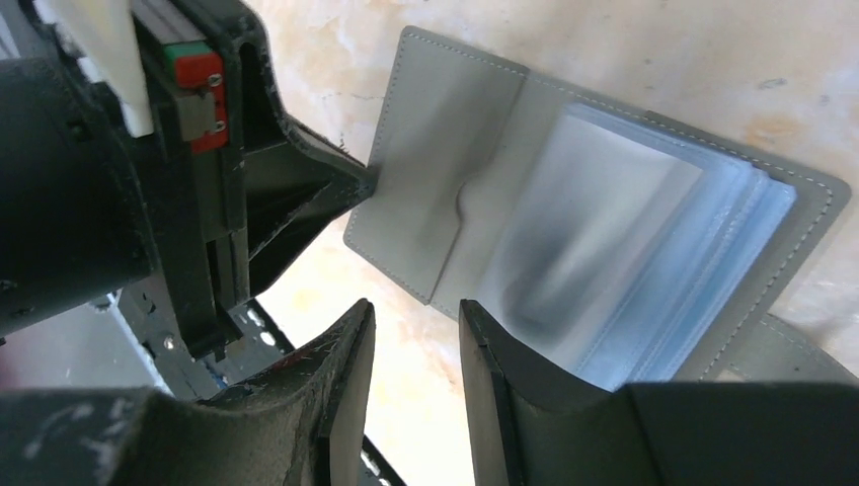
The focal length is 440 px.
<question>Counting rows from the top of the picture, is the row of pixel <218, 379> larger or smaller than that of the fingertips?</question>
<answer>Larger</answer>
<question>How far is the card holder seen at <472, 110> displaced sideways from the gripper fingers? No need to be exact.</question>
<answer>Right by 2 centimeters</answer>
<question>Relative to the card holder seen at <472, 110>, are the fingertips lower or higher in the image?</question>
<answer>Lower</answer>
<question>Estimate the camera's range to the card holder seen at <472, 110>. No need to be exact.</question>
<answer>18 centimeters</answer>
